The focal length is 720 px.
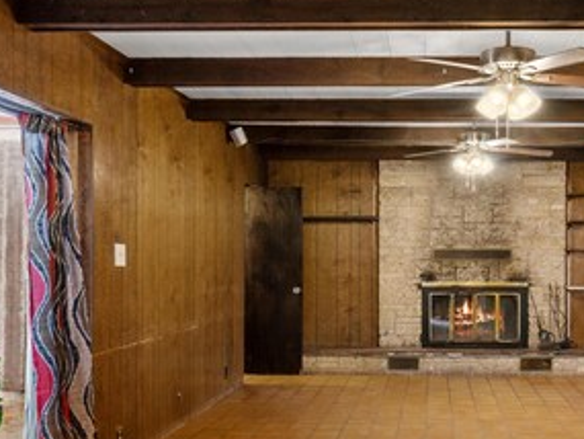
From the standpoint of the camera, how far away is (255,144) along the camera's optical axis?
915cm

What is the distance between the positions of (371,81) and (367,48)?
0.93ft

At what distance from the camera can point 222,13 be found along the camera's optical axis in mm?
3931

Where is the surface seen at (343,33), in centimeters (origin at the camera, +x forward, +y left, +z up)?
(453, -33, 112)

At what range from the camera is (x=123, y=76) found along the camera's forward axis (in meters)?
5.32

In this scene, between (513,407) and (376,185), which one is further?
(376,185)

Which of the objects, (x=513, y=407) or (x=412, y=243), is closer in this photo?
(x=513, y=407)

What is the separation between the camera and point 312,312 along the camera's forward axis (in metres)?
9.64

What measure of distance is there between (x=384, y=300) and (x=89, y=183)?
541 centimetres

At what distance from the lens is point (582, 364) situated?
834 cm

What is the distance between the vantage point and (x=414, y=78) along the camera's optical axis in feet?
16.4

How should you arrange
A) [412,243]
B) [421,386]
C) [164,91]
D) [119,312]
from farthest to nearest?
[412,243], [421,386], [164,91], [119,312]

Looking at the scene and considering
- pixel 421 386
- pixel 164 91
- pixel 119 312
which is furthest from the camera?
pixel 421 386

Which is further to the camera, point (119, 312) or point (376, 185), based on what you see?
point (376, 185)

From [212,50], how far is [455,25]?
1937 millimetres

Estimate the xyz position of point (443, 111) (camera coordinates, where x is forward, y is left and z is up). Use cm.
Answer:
(637, -135, 95)

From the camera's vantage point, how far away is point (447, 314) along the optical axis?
911 centimetres

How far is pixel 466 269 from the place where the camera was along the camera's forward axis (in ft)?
30.2

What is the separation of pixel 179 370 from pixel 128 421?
104 centimetres

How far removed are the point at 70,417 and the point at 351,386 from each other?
13.4 feet

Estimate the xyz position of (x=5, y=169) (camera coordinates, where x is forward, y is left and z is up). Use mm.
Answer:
(7629, 2708, 456)

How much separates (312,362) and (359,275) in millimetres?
1331

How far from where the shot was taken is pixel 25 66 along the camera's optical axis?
4.06 meters
